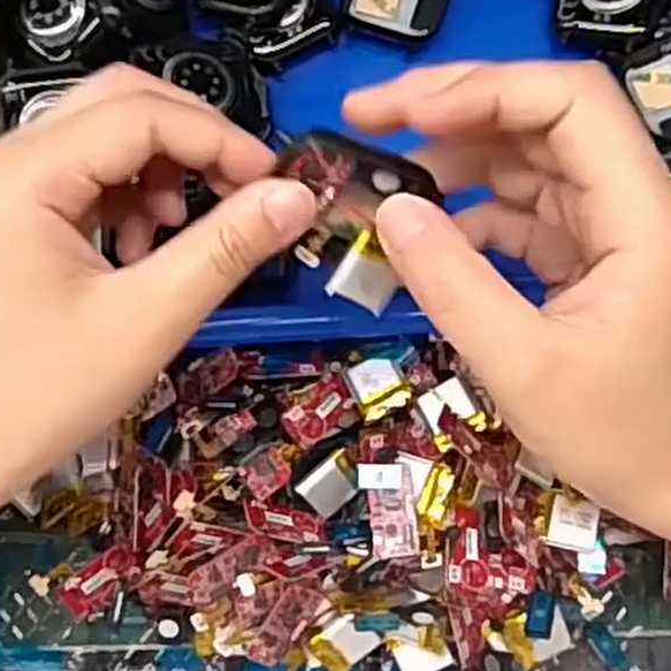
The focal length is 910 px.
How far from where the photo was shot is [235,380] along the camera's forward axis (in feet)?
0.985

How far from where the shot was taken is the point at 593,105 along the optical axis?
0.709 ft

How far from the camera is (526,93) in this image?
218 millimetres

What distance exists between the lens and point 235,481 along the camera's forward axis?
0.976 ft

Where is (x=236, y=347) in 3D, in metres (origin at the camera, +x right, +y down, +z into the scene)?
(-0.033, 0.004, 0.303)

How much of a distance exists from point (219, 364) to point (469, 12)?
6.26 inches

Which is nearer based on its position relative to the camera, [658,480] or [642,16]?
[658,480]

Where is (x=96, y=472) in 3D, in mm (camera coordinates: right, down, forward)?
(-80, 46, 300)

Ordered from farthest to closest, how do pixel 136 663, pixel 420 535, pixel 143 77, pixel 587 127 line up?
pixel 136 663
pixel 420 535
pixel 143 77
pixel 587 127

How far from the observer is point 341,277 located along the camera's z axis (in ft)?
0.807

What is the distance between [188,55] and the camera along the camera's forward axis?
12.16 inches

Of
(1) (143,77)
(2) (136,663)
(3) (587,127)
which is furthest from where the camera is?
(2) (136,663)

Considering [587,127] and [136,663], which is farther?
[136,663]

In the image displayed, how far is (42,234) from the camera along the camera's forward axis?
0.703 feet

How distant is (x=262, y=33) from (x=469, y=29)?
75 millimetres

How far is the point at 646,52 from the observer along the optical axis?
327 mm

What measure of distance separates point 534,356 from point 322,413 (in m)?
0.103

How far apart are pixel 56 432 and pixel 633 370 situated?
143 millimetres

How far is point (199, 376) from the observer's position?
30.4 cm

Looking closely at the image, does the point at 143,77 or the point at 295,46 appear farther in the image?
the point at 295,46

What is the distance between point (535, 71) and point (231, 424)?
14.5cm

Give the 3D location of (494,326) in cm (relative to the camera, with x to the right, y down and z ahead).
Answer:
(3.8, -0.2, 22.0)

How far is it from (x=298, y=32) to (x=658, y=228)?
0.166 metres
